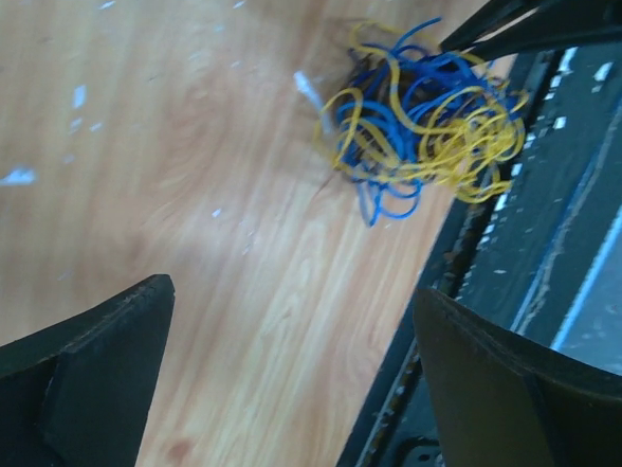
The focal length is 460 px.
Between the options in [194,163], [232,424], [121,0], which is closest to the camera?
[121,0]

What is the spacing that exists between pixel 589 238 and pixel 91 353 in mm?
361

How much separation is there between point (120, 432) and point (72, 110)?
13.7 centimetres

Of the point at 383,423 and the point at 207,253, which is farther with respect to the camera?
the point at 383,423

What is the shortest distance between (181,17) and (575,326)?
367 mm

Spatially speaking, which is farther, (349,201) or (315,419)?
(315,419)

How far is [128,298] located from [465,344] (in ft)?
0.28

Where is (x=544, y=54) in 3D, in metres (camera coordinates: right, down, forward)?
(0.143, -0.110, 0.284)

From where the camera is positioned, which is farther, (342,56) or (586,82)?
(586,82)

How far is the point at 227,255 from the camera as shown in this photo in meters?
0.23

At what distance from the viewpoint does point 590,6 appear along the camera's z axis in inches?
5.96

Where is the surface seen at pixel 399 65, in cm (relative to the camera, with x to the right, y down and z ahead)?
(4.1, -7.8, 21.4)

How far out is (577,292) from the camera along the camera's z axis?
0.36m

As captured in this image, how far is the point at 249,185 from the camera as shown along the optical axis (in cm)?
22.7

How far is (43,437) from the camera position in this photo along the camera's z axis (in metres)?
0.07

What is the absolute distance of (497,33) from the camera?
0.19 m

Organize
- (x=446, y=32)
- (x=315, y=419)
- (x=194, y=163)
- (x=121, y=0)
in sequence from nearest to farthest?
(x=121, y=0), (x=194, y=163), (x=446, y=32), (x=315, y=419)

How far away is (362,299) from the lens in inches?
11.02

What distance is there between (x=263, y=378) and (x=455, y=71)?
0.19 m

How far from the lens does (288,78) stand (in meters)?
0.22

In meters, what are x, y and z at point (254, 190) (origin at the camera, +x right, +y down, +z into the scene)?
(-0.029, -0.022, 0.229)

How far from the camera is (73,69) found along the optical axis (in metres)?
0.18

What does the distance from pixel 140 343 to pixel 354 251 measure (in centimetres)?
16.5
